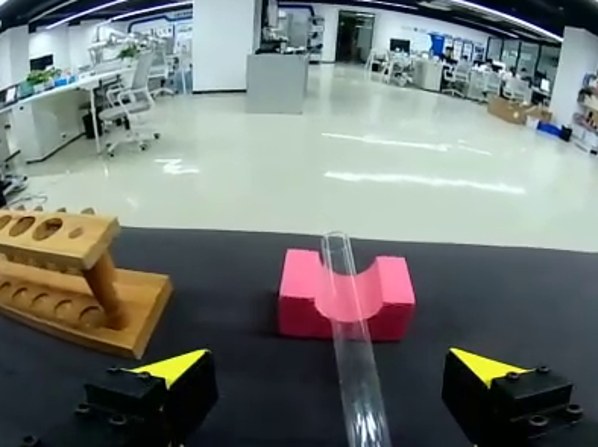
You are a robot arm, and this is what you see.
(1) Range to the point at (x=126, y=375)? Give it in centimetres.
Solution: 7.2
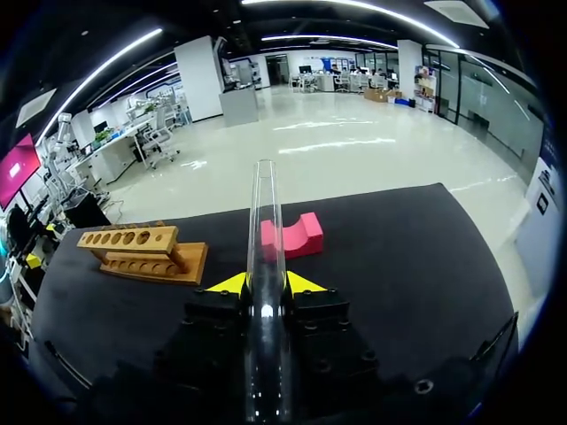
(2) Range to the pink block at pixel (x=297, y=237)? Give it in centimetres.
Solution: 24.1
